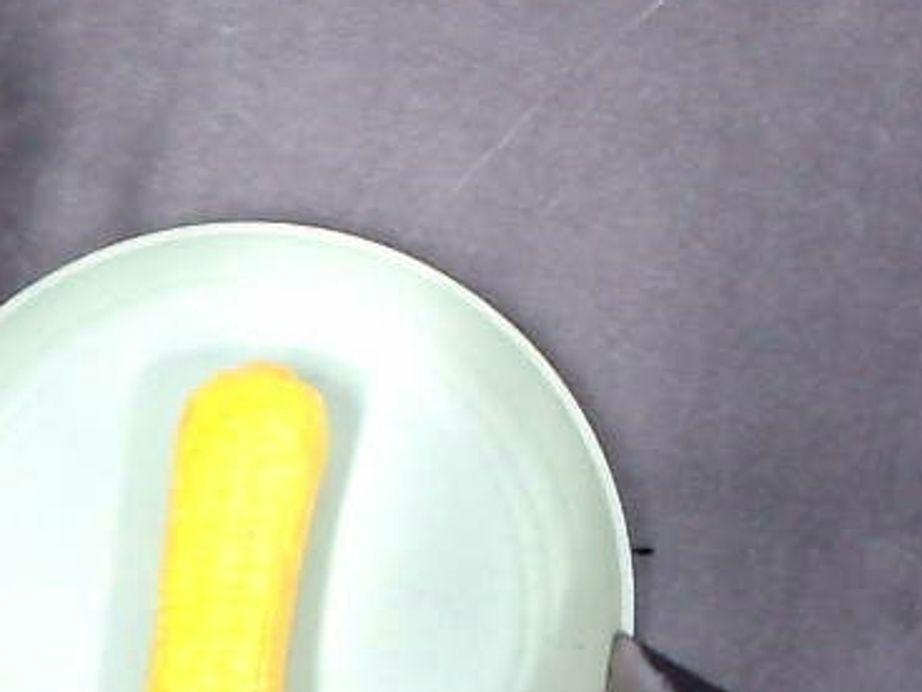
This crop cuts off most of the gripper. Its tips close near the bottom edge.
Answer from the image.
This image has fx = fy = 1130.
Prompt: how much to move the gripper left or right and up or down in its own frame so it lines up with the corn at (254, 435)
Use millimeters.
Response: left: 11 millimeters / down: 28 millimeters

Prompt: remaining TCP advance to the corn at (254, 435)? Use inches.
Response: ~5.9 inches

